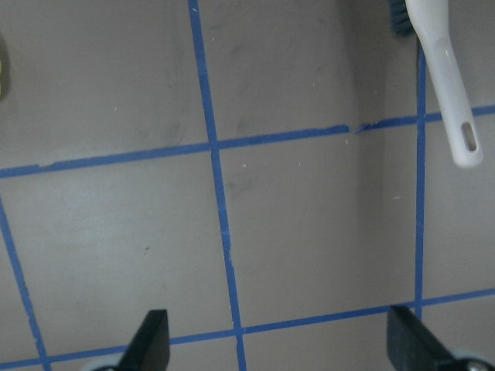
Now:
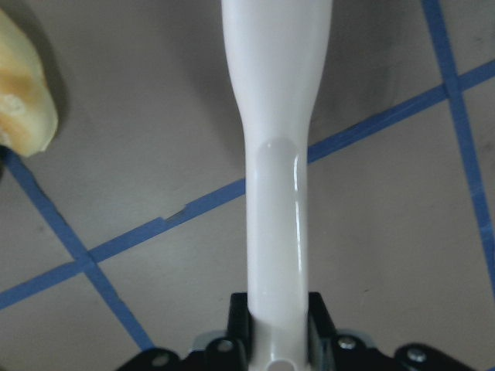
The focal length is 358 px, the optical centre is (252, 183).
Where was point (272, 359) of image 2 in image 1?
out of view
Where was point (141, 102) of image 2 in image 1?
out of view
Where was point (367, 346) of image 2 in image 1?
on the gripper
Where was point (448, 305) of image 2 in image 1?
hidden
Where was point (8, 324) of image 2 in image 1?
out of view
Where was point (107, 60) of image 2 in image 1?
out of view
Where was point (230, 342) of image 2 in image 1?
on the gripper
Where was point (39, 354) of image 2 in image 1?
out of view
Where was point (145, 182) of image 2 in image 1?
out of view
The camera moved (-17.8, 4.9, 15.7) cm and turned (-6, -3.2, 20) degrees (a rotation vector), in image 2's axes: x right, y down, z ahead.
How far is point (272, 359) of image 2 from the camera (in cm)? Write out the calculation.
In image 1: out of view, so can't triangulate
Depth ≈ 13.6 cm
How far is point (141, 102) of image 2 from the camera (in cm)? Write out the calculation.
In image 1: out of view, so can't triangulate
Depth ≈ 19.2 cm
